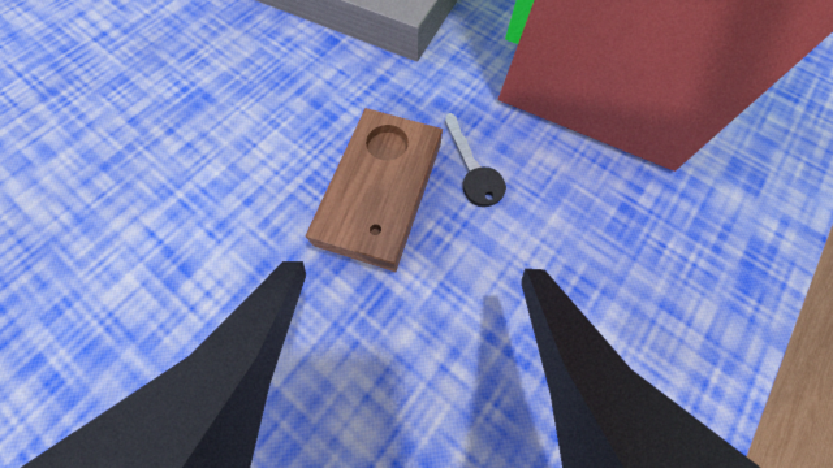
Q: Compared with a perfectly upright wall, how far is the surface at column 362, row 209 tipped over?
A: 90 deg.
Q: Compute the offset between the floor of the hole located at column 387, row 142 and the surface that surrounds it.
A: 0.2 inches.
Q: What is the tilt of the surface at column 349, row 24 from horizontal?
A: 90 deg.
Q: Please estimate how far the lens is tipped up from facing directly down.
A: 21 deg.
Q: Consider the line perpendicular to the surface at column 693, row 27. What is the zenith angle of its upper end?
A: 78 deg.
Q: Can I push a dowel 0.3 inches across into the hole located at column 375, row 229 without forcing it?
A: No.
